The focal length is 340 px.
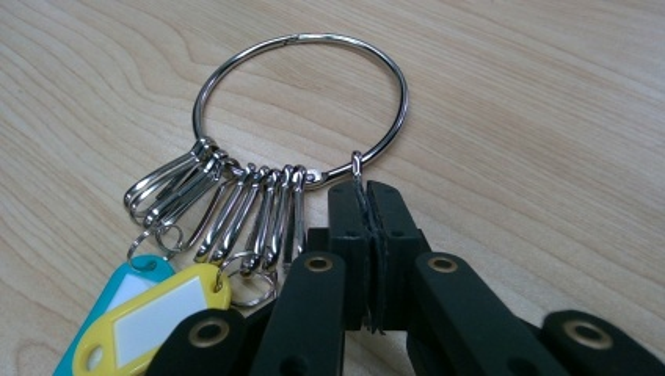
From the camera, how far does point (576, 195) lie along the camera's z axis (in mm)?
117

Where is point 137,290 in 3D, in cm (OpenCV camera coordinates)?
(-5.7, 3.0, 9.9)

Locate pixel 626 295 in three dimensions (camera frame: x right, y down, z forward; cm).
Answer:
(8.8, 3.2, 10.1)

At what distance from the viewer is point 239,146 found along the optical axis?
5.35 inches

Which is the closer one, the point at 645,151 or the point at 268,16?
the point at 645,151

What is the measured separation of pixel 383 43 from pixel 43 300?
16.7cm

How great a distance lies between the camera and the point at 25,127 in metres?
0.148

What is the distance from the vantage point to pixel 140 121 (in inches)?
5.75

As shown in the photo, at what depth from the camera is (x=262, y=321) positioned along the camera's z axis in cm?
6.3

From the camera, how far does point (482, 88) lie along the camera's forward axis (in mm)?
144

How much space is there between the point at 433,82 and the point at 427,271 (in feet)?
0.342

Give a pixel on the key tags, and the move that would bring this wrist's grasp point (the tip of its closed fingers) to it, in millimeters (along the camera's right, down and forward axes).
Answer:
[148, 314], offset (-58, 27, -22)

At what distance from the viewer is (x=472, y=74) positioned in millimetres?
148

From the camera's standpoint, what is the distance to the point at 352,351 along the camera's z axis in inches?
3.43

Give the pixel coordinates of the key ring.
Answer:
(303, 110)

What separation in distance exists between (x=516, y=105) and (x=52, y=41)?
230 mm

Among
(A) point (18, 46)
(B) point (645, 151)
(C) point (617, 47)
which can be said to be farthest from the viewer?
(A) point (18, 46)
